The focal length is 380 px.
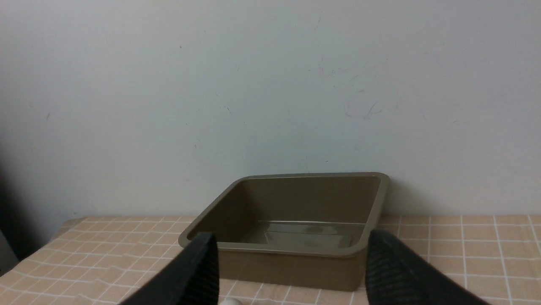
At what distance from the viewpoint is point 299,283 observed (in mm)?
568

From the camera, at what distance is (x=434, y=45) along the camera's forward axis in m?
0.552

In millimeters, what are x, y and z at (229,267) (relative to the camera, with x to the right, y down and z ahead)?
(-77, 169, 603)

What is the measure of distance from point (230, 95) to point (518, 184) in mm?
501

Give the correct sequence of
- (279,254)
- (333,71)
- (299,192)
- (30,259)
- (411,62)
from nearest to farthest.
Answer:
(279,254) < (411,62) < (333,71) < (299,192) < (30,259)

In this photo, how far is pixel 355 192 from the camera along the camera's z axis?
0.675 m

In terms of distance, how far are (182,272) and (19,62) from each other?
98.7 centimetres

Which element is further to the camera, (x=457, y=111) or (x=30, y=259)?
(x=30, y=259)

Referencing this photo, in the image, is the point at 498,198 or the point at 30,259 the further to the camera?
the point at 30,259

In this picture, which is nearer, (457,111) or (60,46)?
(457,111)

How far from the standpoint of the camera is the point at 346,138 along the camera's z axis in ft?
2.184

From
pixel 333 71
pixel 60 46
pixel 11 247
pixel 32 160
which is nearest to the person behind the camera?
pixel 333 71

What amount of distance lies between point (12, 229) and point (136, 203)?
1.898 ft

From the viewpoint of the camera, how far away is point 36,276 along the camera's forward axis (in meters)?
0.805

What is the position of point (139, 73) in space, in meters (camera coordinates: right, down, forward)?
(-0.275, -0.169, 0.762)

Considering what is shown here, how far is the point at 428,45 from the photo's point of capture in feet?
1.818

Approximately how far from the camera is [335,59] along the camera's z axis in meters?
0.610

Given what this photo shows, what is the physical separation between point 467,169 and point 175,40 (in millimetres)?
548

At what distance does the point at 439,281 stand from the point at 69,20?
2.853ft

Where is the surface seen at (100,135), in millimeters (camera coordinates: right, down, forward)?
(-407, -54, 879)

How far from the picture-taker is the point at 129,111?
815 mm

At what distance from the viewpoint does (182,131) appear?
0.790 meters

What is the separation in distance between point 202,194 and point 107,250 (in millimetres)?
236
